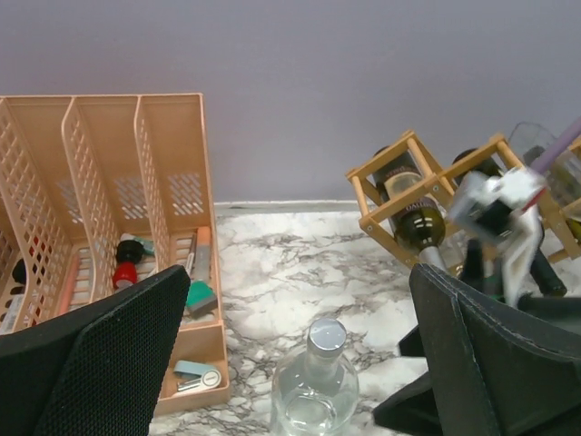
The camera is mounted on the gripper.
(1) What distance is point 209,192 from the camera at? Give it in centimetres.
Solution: approximately 54.5 cm
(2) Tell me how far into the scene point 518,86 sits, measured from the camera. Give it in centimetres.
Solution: approximately 69.5 cm
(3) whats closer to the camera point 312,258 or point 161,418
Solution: point 161,418
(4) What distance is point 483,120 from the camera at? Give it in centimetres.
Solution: approximately 73.8 cm
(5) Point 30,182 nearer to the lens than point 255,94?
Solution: yes
